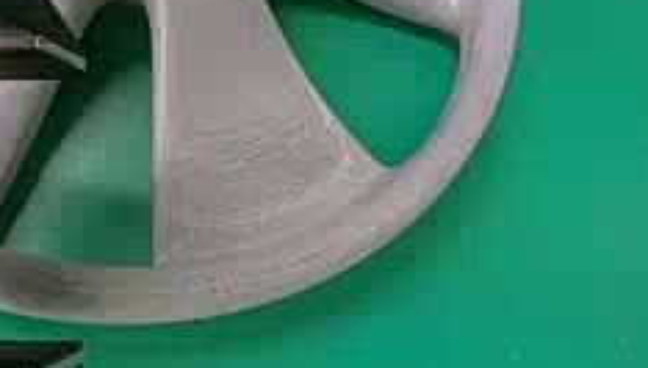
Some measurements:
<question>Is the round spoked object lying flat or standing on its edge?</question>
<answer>It appears to be lying flat on the green surface.</answer>
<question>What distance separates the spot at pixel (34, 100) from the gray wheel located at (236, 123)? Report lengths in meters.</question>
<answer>Looks like 0.065 m.</answer>
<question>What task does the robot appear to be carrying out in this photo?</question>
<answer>The gripper appears to be positioned to handle or inspect a gray spoked wheel on a green surface.</answer>
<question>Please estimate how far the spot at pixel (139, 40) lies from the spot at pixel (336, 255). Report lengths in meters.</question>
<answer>I'd say 0.108 m.</answer>
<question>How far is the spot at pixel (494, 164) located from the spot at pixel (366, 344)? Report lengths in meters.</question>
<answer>~0.103 m</answer>
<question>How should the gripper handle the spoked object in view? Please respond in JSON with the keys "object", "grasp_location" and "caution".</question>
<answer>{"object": "gray spoked wheel", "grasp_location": "a spoke or the outer rim", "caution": "grip firmly but avoid scraping the surface"}</answer>
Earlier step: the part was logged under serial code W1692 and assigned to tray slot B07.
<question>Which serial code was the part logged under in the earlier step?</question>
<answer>Serial code W1692</answer>
